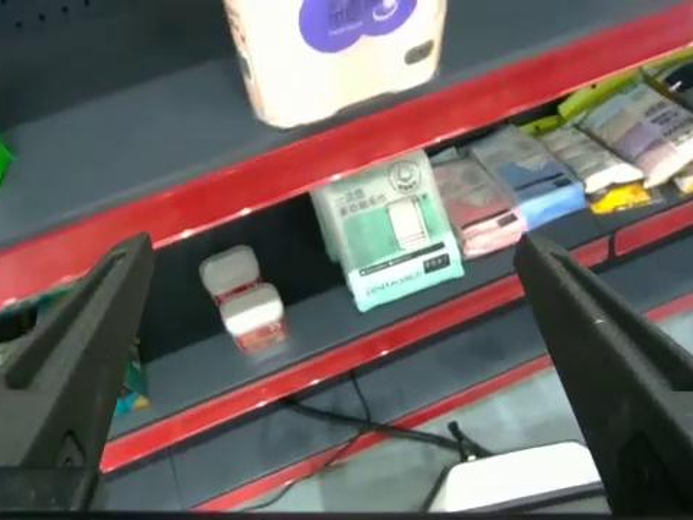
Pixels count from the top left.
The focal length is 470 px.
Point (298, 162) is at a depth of 0.362 m.
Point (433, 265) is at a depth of 0.729 m.
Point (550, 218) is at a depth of 0.808 m.
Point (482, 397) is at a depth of 1.089 m.
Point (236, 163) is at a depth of 0.347 m.
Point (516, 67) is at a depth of 0.388 m.
